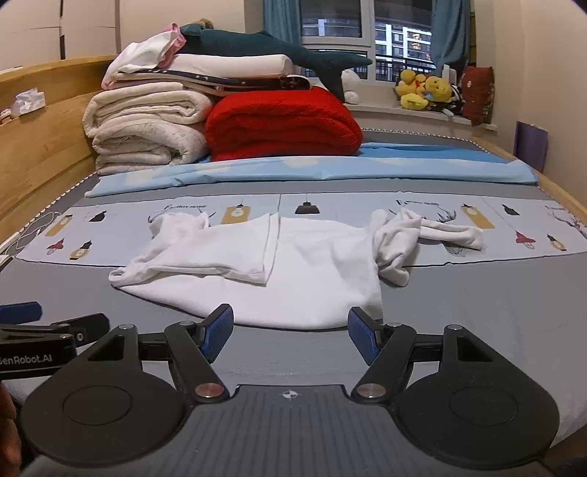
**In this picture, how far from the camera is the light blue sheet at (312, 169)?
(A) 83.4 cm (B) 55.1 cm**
A

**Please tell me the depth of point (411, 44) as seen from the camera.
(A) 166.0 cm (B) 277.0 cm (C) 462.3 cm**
A

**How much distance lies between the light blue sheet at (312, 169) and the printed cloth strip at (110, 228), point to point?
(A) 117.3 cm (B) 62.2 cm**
B

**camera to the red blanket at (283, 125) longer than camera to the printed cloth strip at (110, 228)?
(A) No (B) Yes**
B

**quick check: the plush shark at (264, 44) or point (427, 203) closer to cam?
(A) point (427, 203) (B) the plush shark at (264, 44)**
A

